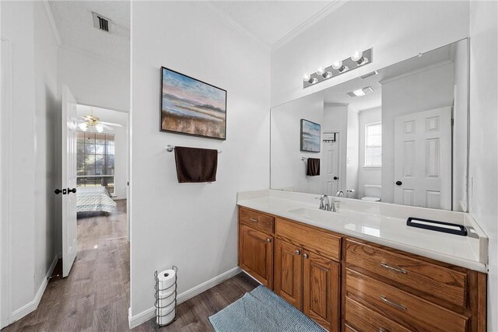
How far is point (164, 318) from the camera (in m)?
1.477
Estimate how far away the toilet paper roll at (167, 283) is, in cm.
148.0
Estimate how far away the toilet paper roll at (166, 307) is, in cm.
147.3
